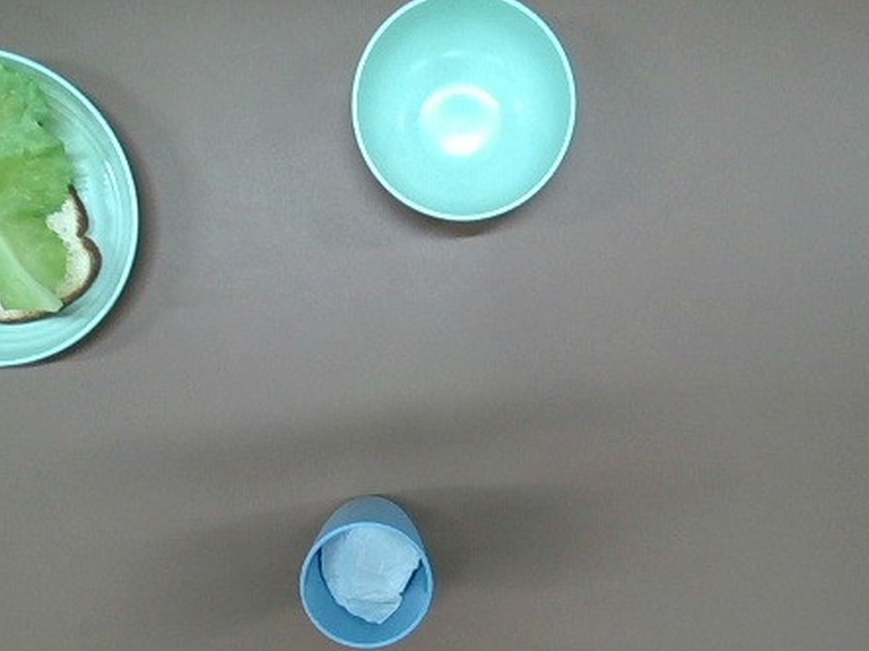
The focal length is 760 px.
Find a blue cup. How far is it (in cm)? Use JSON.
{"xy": [336, 622], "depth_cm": 48.2}
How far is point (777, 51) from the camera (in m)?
0.504
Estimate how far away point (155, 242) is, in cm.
51.3
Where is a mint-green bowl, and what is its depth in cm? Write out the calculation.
Pixel: (463, 89)
Endpoints: (383, 184), (545, 22)
Size in the image = sqrt((545 - 383)^2 + (184 - 22)^2) = 229 px
True size ≈ 13.5 cm
Depth = focal length * true size / size in the image = 760 * 13.5 / 229 = 44.8 cm
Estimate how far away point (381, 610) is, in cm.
49.5
